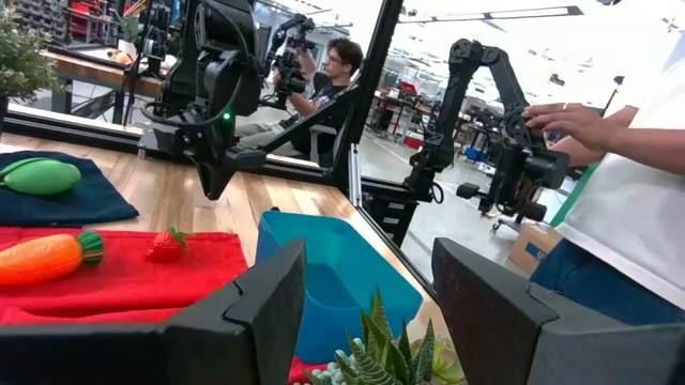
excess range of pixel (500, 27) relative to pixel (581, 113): 3.25 meters
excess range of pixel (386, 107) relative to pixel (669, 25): 1.30 meters
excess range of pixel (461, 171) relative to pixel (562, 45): 1.03 meters
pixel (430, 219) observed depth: 3.62 meters
